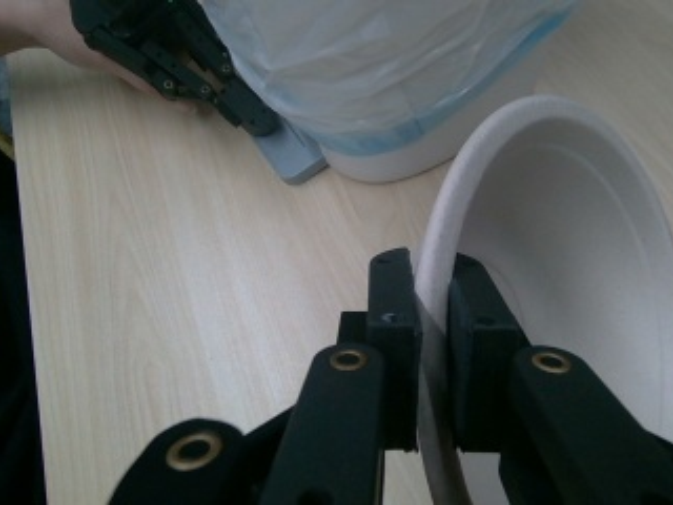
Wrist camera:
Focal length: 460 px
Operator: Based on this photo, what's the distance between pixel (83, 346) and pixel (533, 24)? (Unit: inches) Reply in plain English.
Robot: About 12.7 inches.
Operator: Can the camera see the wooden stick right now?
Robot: no
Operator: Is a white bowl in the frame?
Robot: yes
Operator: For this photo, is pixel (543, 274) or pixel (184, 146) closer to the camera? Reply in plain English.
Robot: Pixel (543, 274) is closer to the camera.
